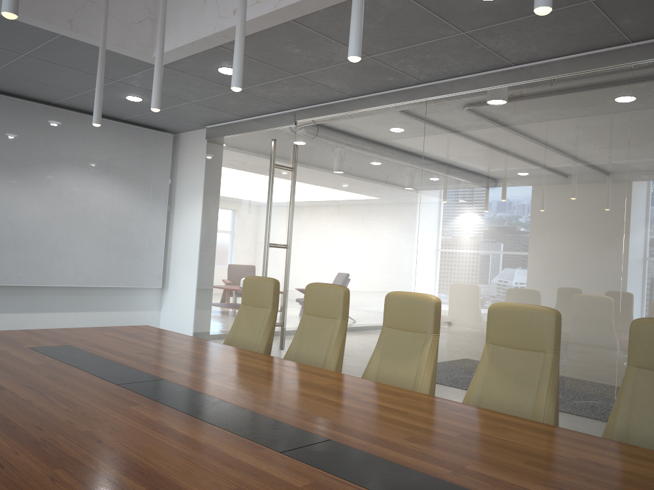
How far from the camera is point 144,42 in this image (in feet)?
18.7

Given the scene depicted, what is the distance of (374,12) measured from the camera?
4.44 meters

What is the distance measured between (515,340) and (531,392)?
0.30 metres

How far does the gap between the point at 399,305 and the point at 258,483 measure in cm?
234

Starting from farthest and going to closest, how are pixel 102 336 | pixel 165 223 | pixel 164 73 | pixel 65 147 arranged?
pixel 165 223 > pixel 65 147 > pixel 164 73 > pixel 102 336

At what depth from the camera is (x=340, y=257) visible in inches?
267

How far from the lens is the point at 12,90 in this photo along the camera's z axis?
7.48m

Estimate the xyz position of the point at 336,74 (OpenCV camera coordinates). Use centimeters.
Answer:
(10, -176, 594)

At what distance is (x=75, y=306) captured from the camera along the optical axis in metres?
8.49

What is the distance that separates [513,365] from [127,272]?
6865 millimetres

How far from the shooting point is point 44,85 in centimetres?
713

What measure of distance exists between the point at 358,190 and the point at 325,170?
0.61m

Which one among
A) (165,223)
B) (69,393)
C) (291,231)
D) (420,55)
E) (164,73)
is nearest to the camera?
(69,393)

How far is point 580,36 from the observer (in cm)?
461

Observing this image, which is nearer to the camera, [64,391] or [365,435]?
[365,435]

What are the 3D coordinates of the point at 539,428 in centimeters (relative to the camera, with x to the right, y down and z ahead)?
(95, 82, 258)

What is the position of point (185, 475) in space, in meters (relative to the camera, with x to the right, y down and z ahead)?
(-0.43, 0.70, 1.77)

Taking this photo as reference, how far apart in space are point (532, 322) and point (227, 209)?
228 inches

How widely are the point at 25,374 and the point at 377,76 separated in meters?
4.33

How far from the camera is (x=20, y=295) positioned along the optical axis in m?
7.94

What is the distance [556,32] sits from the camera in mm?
4561

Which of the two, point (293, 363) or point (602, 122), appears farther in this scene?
point (602, 122)

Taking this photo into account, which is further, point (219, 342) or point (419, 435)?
point (219, 342)
